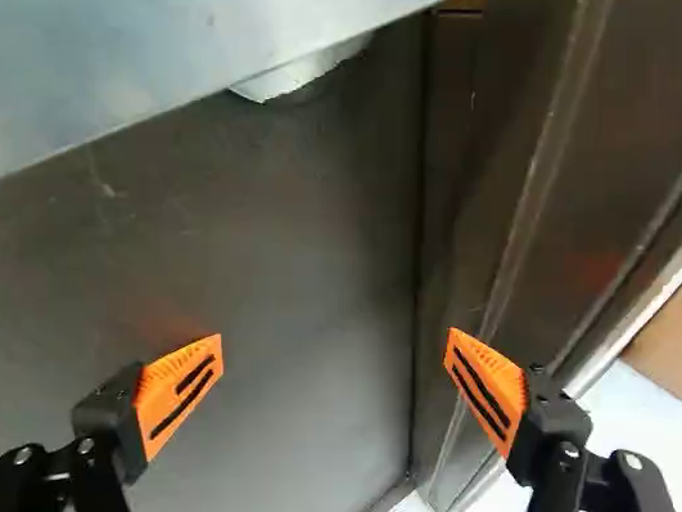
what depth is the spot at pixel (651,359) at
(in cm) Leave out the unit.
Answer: 78.6
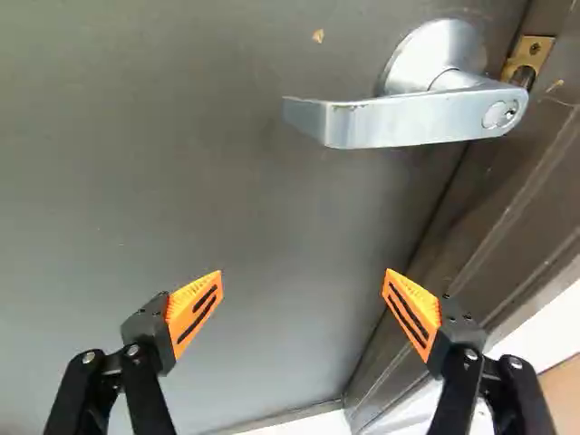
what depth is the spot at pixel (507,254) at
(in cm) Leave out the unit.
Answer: 18.0
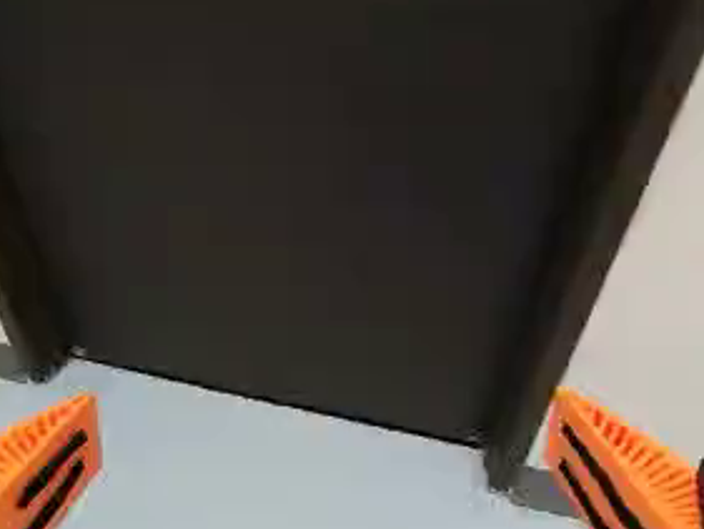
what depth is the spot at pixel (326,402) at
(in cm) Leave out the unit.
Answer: 110.1
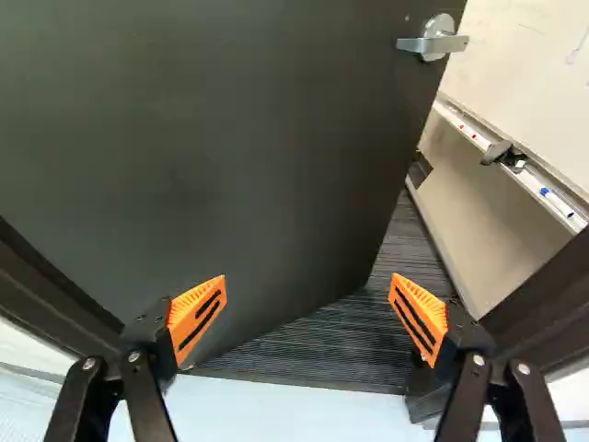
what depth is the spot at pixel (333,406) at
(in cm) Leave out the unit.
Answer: 77.0
